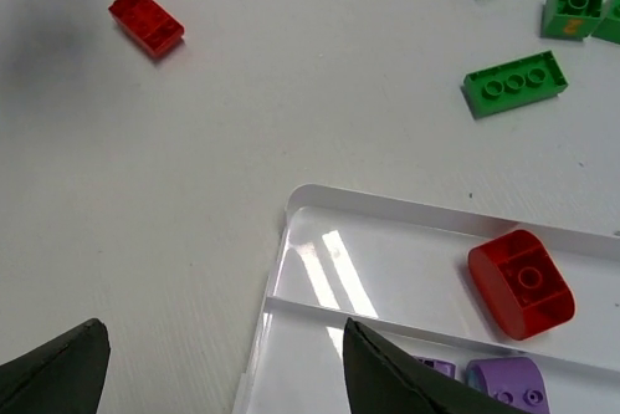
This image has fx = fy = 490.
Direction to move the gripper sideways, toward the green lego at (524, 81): right.
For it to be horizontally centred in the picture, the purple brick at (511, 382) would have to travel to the left.
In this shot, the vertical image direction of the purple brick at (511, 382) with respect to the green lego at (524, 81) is down.
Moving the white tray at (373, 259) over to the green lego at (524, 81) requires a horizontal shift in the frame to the right.
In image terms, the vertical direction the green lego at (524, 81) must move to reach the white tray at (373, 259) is down.
